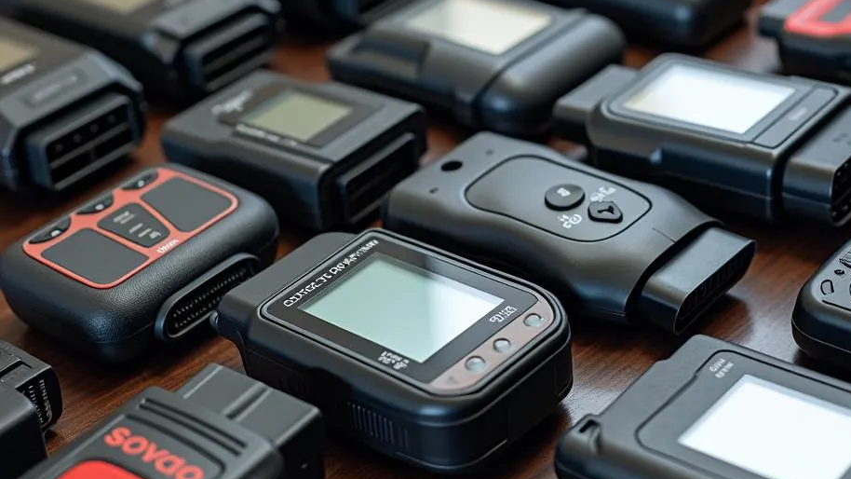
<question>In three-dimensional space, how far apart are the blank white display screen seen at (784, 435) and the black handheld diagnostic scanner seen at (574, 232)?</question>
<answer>~9.6 cm.</answer>
